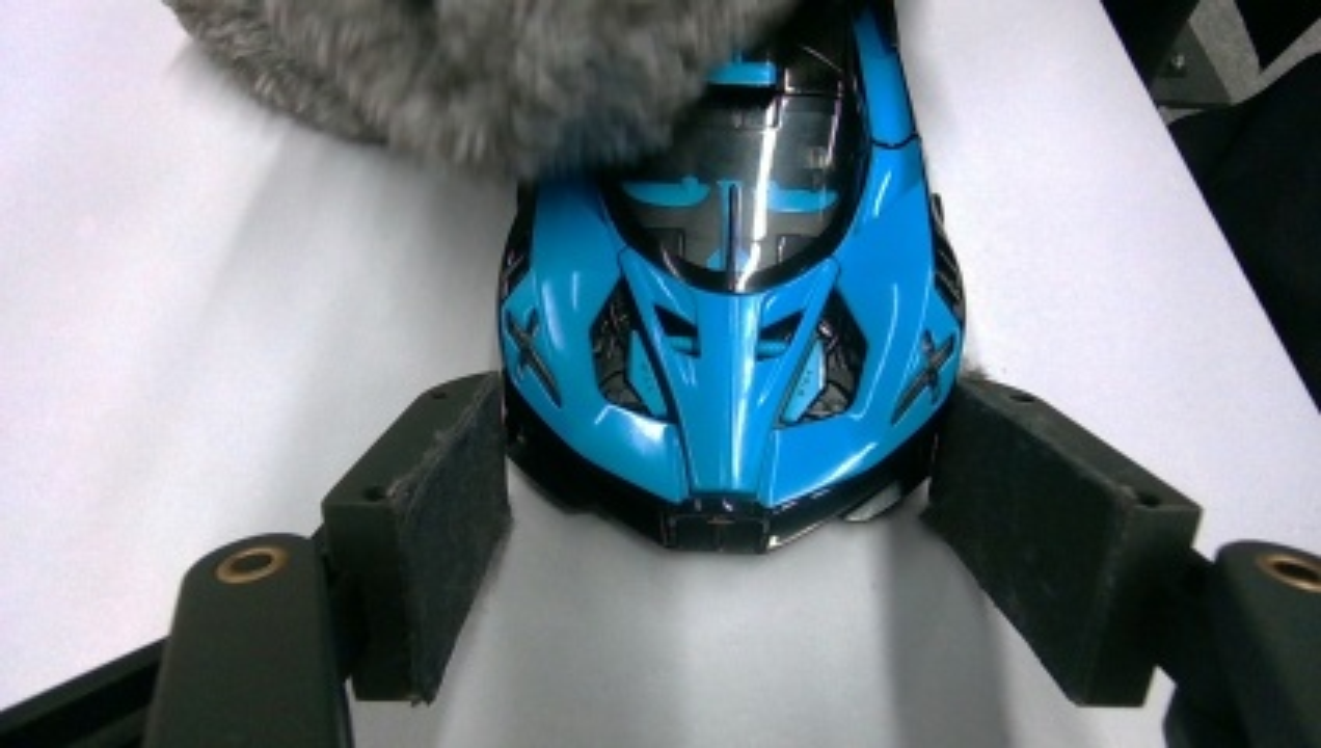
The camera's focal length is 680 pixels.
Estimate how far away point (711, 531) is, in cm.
8.0
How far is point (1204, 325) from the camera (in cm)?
12.2
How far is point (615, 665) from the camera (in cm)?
9.4
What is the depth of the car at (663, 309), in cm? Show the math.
True size ≈ 6.1 cm
Edge pixels: (503, 351), (946, 236)
Apparent size = √((946 − 503)² + (351 − 236)²) = 458 px
Distance = focal length × true size ÷ apparent size = 680 × 6.1 ÷ 458 = 9.1 cm
